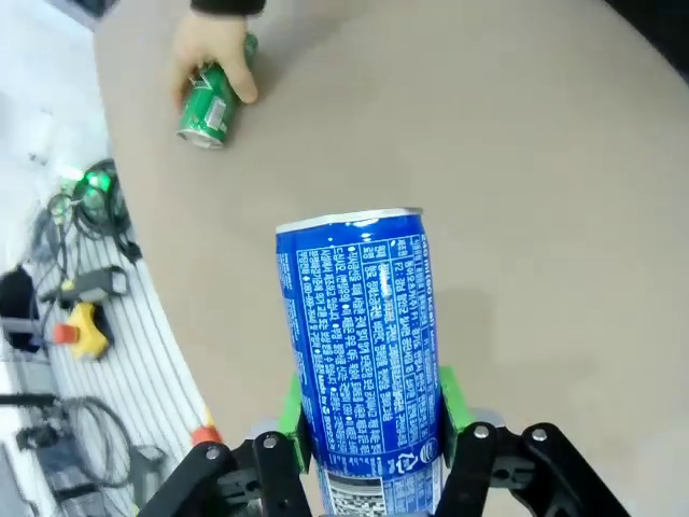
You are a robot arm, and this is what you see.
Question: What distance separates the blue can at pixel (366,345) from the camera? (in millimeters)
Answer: 104 mm

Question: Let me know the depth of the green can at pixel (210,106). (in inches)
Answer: 13.4 in

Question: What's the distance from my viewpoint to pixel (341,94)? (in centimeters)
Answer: 33.8 cm

